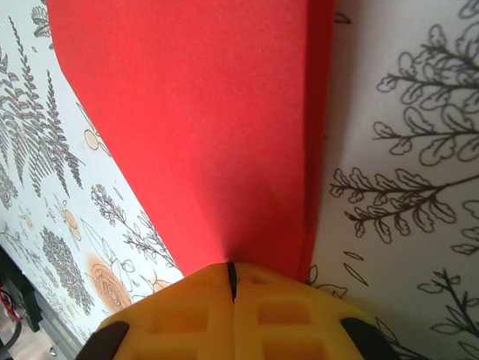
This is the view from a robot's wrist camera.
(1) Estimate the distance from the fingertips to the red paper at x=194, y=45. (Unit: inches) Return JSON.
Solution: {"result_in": 2.5}
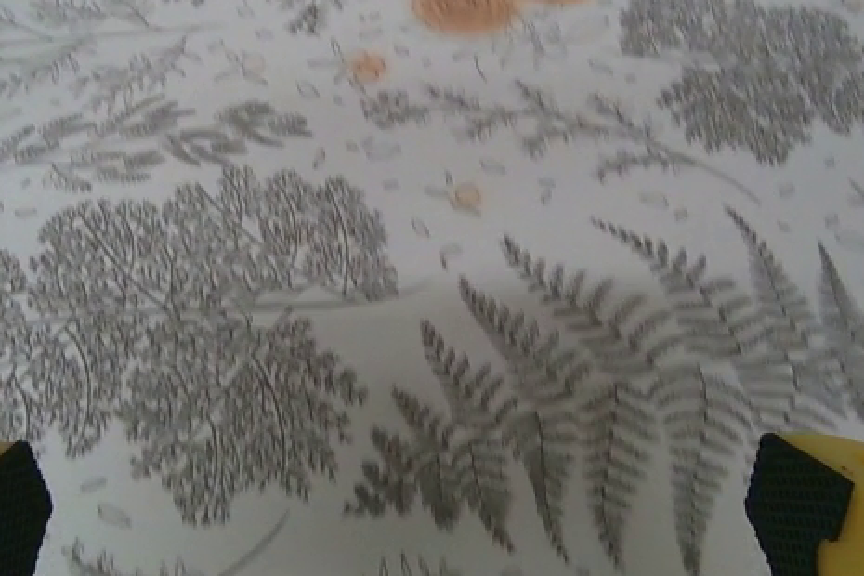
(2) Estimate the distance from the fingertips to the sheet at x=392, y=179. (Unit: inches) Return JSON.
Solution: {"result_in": 5.8}
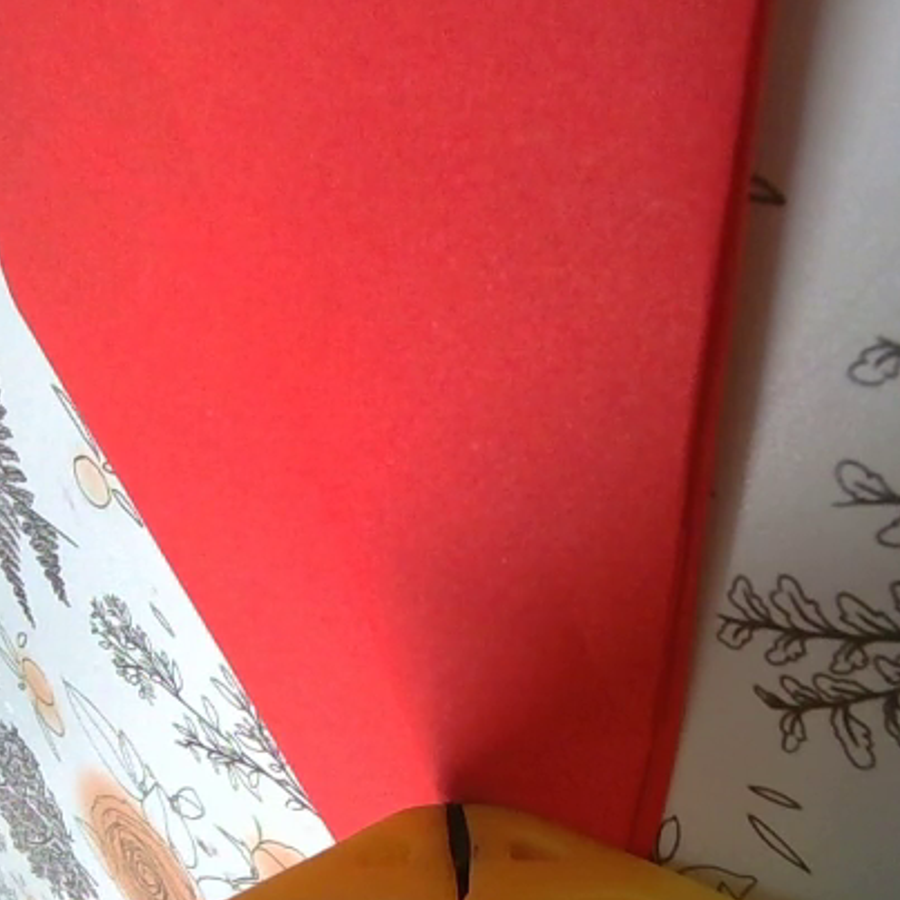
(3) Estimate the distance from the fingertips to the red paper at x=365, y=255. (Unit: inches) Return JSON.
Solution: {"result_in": 2.4}
